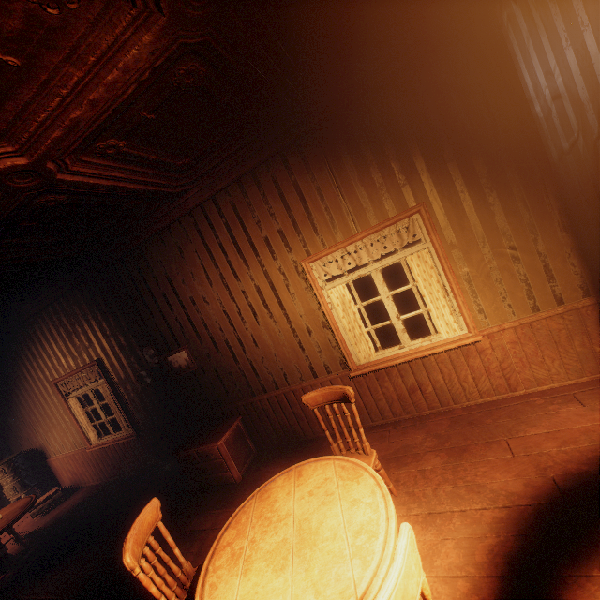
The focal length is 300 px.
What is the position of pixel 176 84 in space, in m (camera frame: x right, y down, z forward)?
(-0.89, -1.55, 2.16)

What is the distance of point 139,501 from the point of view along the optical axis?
5.05 m

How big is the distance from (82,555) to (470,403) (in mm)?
5772

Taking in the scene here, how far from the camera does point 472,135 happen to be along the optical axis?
302cm

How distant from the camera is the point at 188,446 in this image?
4.47m

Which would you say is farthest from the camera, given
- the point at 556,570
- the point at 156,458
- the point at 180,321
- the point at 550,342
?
the point at 156,458

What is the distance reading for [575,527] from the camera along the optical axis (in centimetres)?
205

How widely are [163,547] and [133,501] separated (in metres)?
1.89

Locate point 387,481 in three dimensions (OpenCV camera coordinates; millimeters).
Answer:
(839, 1737, 2873)

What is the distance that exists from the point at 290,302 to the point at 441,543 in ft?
9.34

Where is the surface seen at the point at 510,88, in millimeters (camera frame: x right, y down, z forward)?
(1988, -1997, 2834)

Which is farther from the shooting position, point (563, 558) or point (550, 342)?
point (550, 342)

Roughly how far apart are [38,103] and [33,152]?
50cm

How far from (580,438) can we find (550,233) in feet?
6.29

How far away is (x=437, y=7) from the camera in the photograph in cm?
266

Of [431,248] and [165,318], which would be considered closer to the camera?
[431,248]

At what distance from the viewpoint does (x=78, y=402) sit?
6098mm

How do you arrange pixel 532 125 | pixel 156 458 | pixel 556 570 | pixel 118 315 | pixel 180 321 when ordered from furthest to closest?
pixel 156 458, pixel 118 315, pixel 180 321, pixel 532 125, pixel 556 570

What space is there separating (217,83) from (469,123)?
2.43m

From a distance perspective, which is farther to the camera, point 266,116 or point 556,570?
point 266,116

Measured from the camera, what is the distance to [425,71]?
9.86 feet

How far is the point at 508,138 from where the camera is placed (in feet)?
9.62

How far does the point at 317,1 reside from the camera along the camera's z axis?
6.61ft
